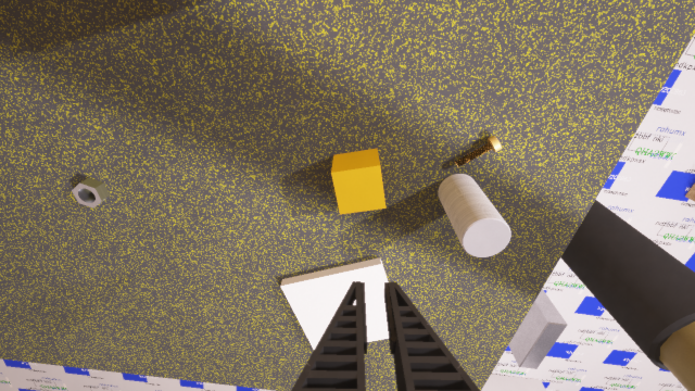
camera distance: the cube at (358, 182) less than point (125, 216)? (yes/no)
Yes.

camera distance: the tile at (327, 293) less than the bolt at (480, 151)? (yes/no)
No.

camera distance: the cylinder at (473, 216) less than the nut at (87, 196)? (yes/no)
Yes.

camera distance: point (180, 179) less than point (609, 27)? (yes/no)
No.

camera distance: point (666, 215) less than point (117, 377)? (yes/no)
Yes.

